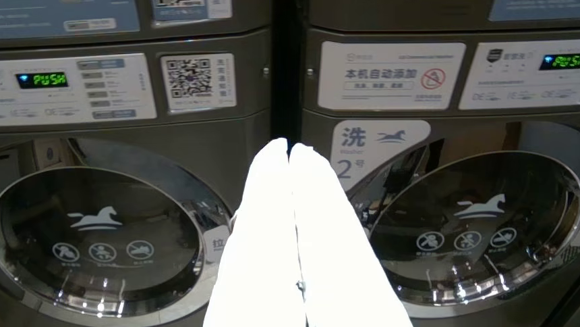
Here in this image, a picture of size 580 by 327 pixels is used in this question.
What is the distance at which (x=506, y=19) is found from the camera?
2.021 ft

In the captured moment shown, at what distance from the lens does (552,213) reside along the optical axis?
914 mm

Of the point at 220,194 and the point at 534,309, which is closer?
the point at 220,194

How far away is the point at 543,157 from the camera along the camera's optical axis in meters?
0.81

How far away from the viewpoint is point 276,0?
658 mm

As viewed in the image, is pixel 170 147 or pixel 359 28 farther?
pixel 170 147

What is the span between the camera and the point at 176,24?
1.912 ft

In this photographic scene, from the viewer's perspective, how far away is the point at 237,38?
61.3 cm

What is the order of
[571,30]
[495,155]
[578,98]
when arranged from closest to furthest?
[571,30]
[578,98]
[495,155]

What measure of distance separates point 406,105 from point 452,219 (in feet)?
1.03

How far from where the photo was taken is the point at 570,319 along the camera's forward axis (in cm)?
119.0

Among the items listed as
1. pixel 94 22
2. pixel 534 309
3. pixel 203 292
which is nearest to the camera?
pixel 94 22

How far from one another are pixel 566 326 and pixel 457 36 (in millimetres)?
979

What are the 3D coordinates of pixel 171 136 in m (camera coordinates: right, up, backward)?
(-0.190, 0.044, -0.695)

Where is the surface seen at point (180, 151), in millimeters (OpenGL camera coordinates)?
(-181, 19, -716)

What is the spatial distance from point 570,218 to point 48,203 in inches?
39.77

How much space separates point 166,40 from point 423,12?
0.34m

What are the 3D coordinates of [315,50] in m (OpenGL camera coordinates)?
(0.035, 0.161, -0.646)

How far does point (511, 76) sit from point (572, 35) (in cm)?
8.6

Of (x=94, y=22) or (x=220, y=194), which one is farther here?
(x=220, y=194)

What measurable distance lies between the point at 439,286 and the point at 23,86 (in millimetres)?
914

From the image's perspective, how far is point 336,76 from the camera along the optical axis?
25.94 inches

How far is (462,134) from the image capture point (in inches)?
29.12
